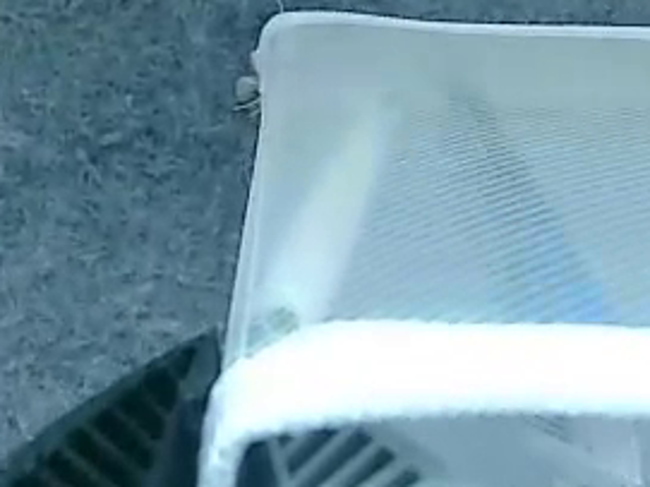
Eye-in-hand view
In camera coordinates, the surface at (236, 185) has a depth of 29.1 cm.
Along the optical axis, the surface at (449, 63) is offset behind the surface at (58, 483) by 18.4 cm.
Looking through the camera, the surface at (51, 10) is about 28.9 cm away.
The distance separating the surface at (51, 10) and the surface at (145, 334) is roughly 9.2 cm.
Seen from the camera, the surface at (137, 32) lies at a depth of 29.0 cm.
